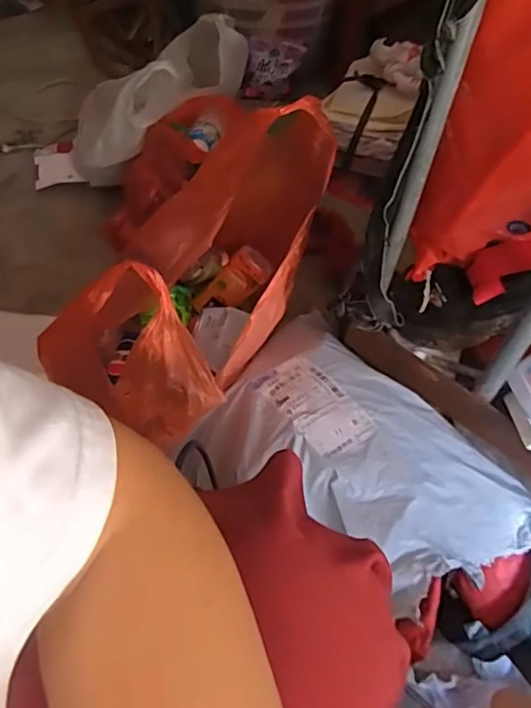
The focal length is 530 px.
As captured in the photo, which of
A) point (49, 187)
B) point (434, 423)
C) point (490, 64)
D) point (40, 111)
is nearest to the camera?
point (490, 64)

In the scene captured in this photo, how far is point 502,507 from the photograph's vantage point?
0.620 metres

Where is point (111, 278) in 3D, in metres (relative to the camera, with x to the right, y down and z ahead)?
(-0.145, -0.075, 0.462)

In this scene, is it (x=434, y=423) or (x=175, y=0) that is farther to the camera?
(x=175, y=0)

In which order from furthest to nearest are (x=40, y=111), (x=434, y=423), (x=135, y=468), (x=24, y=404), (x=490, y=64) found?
(x=40, y=111)
(x=434, y=423)
(x=490, y=64)
(x=135, y=468)
(x=24, y=404)

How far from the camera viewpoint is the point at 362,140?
1066 millimetres

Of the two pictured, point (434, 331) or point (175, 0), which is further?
point (175, 0)

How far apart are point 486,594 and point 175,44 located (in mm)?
991

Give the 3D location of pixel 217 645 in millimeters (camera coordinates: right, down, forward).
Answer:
(-20, 91, 196)

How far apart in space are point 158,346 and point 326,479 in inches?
8.58

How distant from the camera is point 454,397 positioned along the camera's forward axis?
636 millimetres

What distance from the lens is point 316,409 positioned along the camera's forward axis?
1.960 feet

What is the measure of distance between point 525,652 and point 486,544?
0.102 meters

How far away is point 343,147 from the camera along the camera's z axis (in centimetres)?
110.0

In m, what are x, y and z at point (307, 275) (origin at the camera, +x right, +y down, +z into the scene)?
(0.068, -0.170, 1.041)

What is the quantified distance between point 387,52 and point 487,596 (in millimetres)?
976

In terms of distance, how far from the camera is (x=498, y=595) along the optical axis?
24.53 inches

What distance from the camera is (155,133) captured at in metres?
0.905

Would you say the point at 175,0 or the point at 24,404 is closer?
the point at 24,404

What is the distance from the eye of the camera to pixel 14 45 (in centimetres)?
145.3

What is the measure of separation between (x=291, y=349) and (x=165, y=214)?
27.8 cm

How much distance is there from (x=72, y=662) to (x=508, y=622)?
21.22 inches

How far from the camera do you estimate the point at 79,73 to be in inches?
52.51
